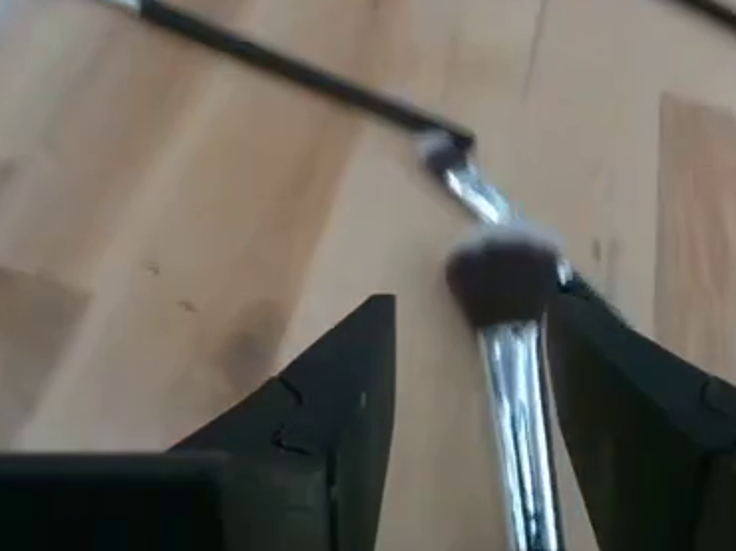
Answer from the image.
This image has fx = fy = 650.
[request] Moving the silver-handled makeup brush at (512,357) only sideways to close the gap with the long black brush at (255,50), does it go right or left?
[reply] Left
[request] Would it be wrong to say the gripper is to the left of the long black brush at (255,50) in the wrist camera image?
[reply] Yes
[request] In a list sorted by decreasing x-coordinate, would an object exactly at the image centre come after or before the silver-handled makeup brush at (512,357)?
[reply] After
